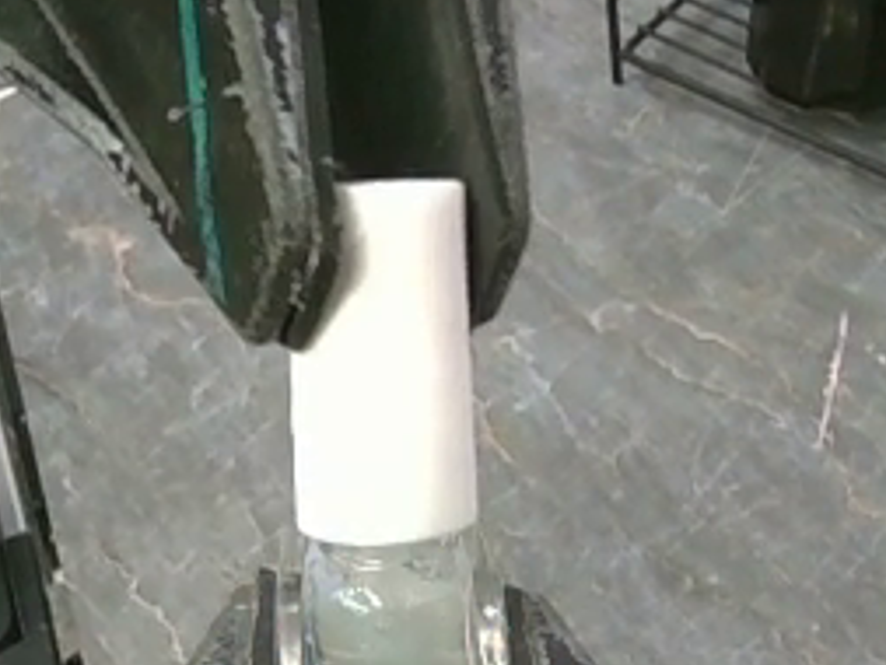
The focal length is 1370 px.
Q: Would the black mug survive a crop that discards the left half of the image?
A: yes
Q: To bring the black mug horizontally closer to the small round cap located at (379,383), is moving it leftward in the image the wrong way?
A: no
